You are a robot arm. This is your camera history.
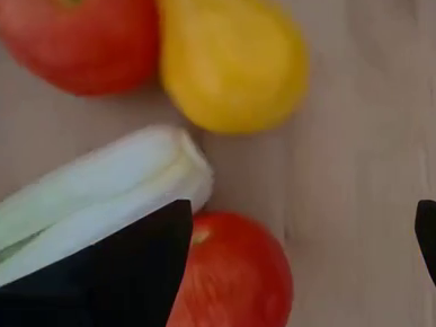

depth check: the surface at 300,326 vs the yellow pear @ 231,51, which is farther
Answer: surface at 300,326
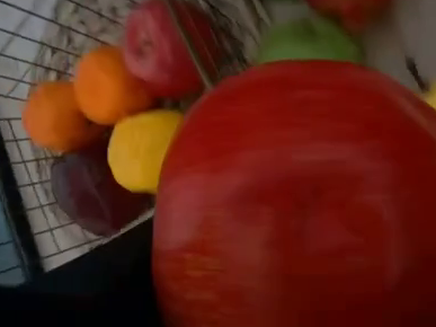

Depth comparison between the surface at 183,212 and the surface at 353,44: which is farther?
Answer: surface at 353,44
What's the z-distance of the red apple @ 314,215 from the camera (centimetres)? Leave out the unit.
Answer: 6.1
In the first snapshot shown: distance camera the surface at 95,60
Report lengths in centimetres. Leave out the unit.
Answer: 17.6
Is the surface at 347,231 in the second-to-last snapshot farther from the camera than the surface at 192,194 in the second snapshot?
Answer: yes
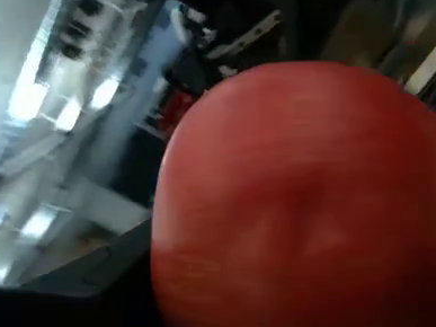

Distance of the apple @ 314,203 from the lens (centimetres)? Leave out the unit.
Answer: 6.1
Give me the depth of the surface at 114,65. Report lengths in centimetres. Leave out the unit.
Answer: 456.1
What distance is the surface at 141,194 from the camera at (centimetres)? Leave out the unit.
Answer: 492.2
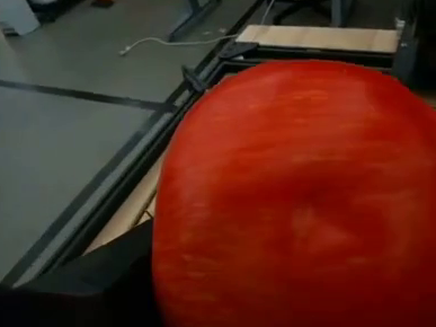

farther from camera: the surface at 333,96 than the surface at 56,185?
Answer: no
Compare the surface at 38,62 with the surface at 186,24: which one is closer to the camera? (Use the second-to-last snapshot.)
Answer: surface at 186,24
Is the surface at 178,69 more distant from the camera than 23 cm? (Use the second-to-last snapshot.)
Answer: yes
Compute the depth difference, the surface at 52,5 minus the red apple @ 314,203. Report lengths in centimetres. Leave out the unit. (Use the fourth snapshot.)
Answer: 354.0
